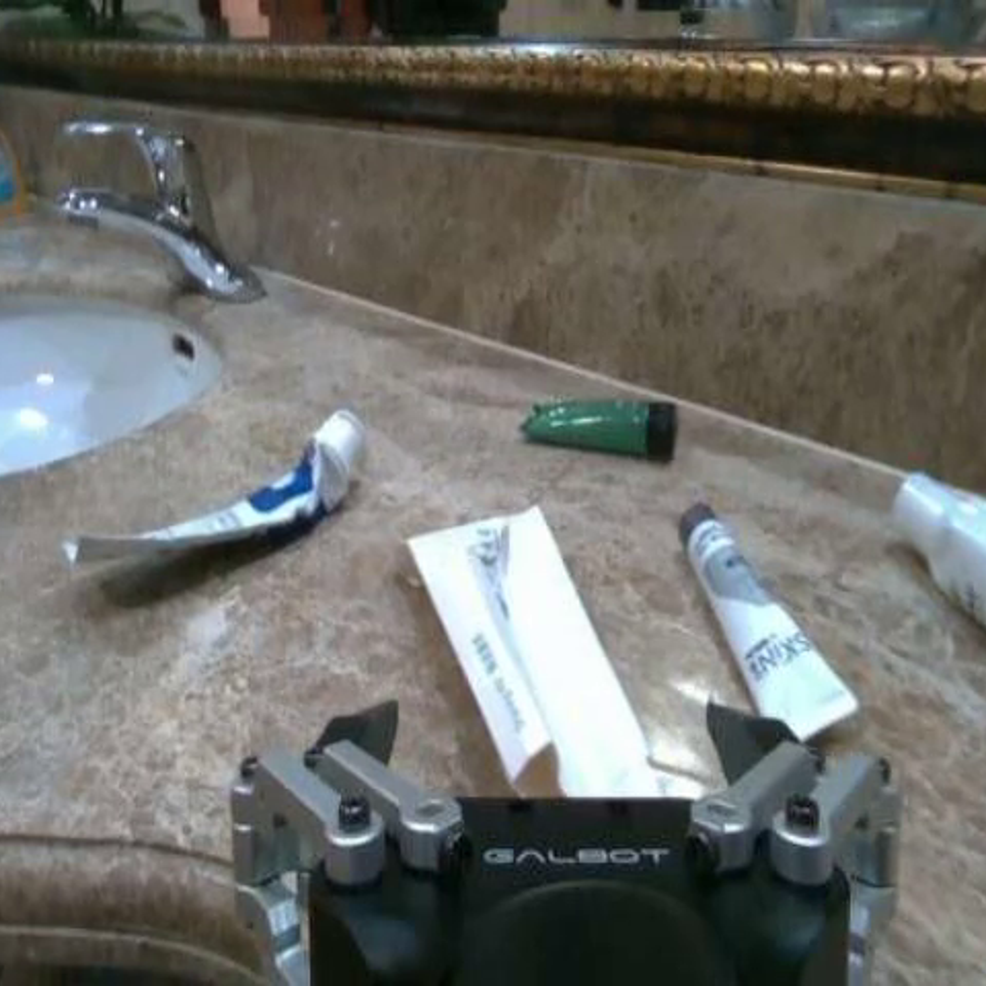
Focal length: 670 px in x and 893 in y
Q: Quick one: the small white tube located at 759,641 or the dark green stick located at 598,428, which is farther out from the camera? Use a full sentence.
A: Of the two, the dark green stick located at 598,428 and the small white tube located at 759,641, the farther is the dark green stick.
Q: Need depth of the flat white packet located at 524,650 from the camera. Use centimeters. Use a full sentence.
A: Relative to the camera, the flat white packet located at 524,650 sits at a depth of 27.3 centimeters.
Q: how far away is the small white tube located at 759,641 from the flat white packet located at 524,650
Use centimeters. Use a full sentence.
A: The distance from the flat white packet located at 524,650 to the small white tube located at 759,641 is 9.9 centimeters.
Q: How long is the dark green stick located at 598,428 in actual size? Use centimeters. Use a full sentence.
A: End to end, the dark green stick located at 598,428 spans about 9.9 centimeters.
